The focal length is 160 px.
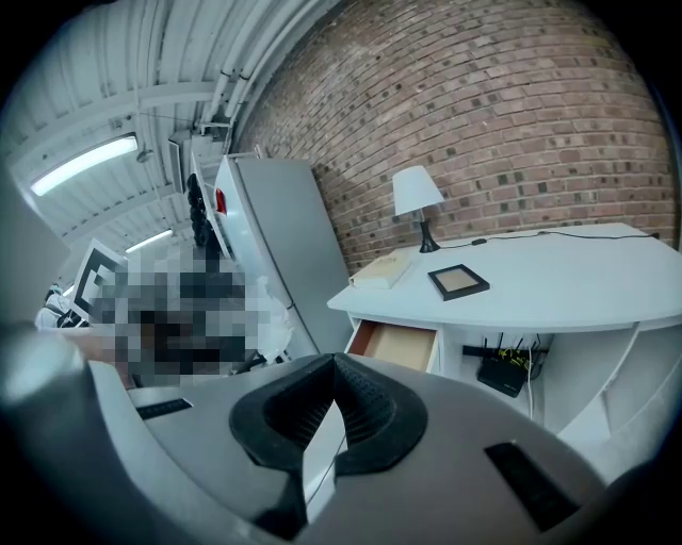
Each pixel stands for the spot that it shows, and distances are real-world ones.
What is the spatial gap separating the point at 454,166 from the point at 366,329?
0.822 metres

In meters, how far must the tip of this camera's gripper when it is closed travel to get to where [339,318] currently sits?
1.026

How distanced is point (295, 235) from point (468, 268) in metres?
0.816

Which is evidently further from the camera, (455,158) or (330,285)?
(330,285)

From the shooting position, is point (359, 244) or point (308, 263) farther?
point (359, 244)

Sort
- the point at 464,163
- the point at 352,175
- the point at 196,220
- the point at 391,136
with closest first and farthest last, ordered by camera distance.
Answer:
the point at 464,163 < the point at 391,136 < the point at 352,175 < the point at 196,220

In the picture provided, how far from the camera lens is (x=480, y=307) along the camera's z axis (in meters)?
0.258

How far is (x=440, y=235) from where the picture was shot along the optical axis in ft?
2.433

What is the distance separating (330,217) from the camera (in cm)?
115.9

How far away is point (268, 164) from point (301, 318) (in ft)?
2.949

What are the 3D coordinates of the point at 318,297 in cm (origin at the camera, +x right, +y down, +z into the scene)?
(-13.0, 15.6, 97.4)

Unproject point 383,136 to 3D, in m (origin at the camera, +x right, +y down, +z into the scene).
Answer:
(0.231, -0.716, 0.689)

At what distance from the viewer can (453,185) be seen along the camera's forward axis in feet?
1.981

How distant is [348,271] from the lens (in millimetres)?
1275

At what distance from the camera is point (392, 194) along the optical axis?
0.812 metres

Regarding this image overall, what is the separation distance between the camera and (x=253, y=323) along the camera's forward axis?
0.536 ft

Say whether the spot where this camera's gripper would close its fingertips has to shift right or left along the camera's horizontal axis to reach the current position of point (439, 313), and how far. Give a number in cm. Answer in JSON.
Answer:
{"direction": "right", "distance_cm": 21.6}

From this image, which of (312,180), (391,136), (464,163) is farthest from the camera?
(312,180)

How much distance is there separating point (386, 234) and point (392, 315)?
2.229ft

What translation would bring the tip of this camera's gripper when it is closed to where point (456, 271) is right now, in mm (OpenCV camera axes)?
(337, -53, 290)

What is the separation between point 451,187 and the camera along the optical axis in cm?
61.5

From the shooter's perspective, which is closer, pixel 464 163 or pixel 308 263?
pixel 464 163

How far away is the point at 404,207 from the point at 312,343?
2.878 ft

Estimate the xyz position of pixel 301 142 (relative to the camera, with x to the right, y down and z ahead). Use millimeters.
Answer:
(-290, -986, 1010)

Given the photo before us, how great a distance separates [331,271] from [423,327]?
751 millimetres

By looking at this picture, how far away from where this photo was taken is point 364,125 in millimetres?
707

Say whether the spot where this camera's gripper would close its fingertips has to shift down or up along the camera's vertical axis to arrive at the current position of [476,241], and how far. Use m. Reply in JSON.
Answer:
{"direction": "up", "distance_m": 0.179}
